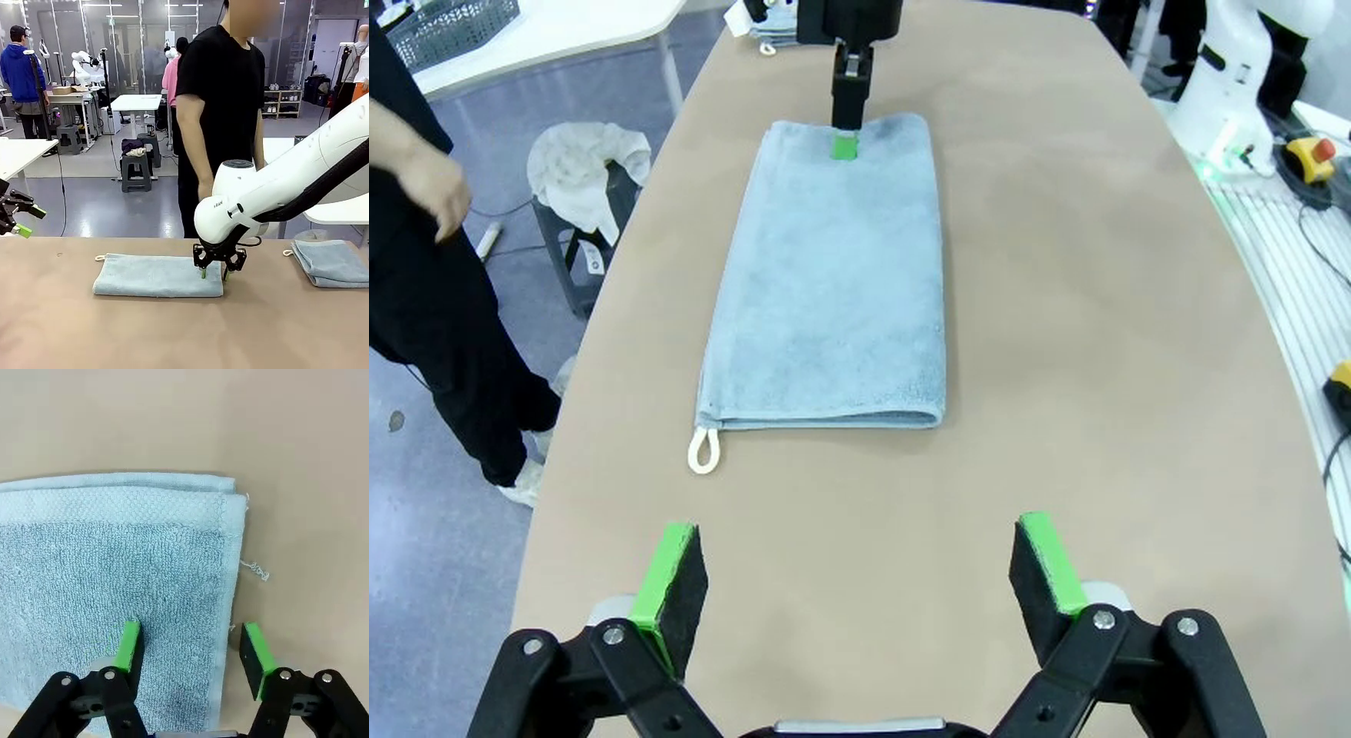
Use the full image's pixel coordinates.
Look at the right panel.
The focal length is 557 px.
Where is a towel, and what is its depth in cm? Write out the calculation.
Position in the image: (831, 283)
Edges: (718, 294), (943, 294)
Size in the image = 943 − 718 = 225 px
True size ≈ 17.8 cm
Depth = focal length × true size ÷ size in the image = 557 × 17.8 ÷ 225 = 44.1 cm
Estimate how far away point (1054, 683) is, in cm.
7.7
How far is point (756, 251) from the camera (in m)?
0.454
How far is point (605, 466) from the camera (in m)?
0.355
